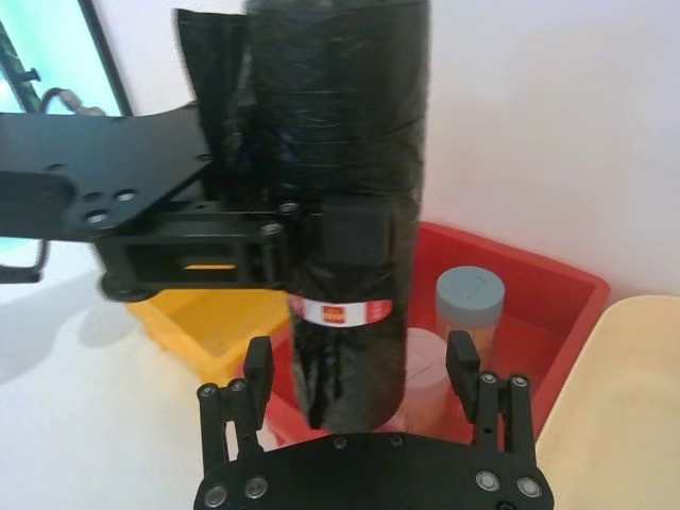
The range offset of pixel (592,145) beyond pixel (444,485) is 22 cm.
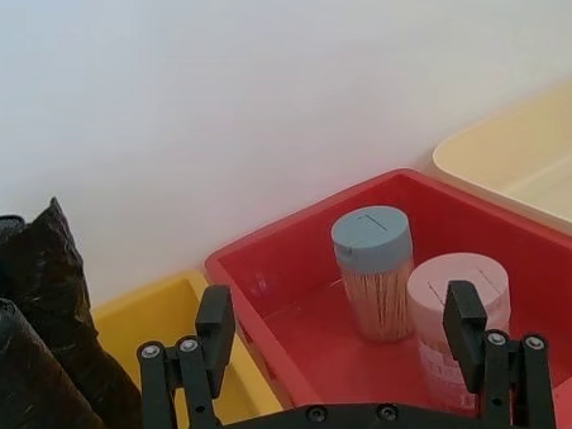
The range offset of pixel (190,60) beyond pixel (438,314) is 11 cm.
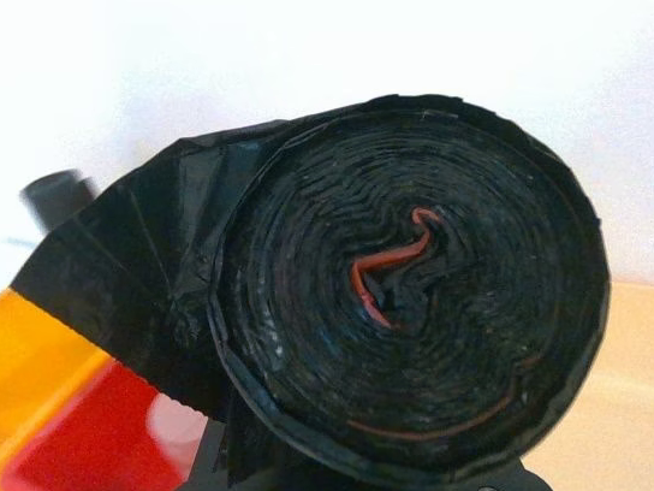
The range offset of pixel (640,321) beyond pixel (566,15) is 4 cm.
